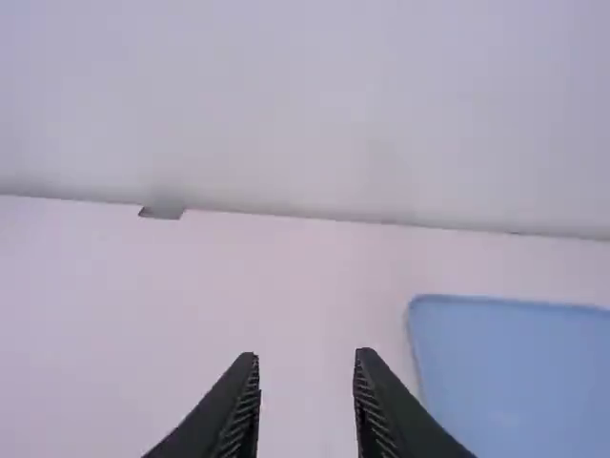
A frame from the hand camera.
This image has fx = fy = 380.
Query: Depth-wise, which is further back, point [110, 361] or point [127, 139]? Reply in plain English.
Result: Probably point [127, 139].
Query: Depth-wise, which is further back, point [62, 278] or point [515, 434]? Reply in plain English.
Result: Probably point [62, 278].
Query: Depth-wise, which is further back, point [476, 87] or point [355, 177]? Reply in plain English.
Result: Probably point [355, 177].
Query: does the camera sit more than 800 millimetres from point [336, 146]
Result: no
